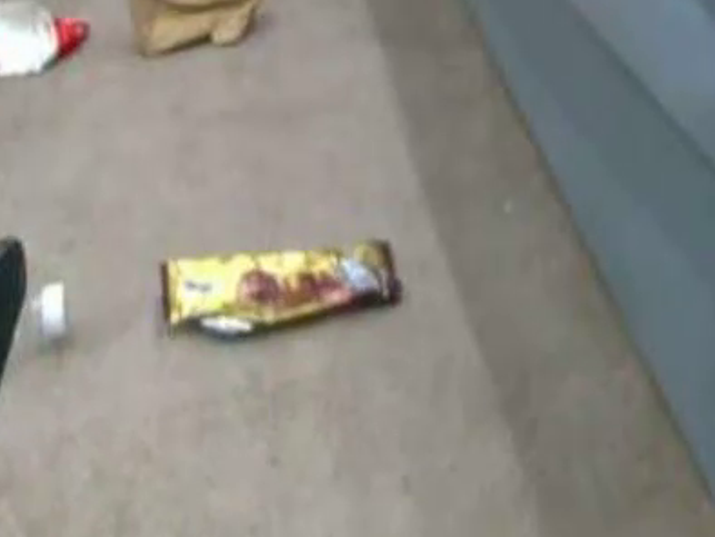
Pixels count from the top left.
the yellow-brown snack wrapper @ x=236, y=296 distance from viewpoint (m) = 0.766
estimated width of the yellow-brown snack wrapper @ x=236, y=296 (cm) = 6.1
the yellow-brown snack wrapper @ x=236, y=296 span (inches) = 7.9
